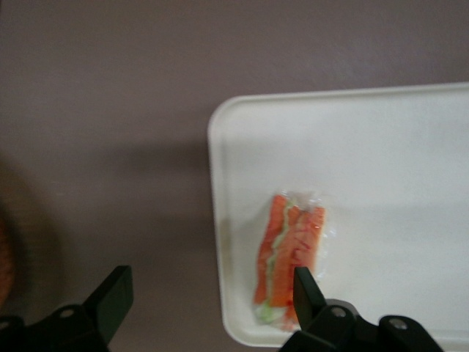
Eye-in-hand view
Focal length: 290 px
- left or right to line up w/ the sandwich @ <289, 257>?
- right
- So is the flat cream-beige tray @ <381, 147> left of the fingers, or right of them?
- right
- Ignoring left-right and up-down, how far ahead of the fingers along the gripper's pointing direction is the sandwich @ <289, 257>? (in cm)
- around 6.1 cm
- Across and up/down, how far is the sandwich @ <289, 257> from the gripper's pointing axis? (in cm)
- 5.5 cm right / 2.0 cm down
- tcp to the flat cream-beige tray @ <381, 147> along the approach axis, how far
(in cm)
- around 10.8 cm
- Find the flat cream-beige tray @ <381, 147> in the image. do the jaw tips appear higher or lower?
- lower
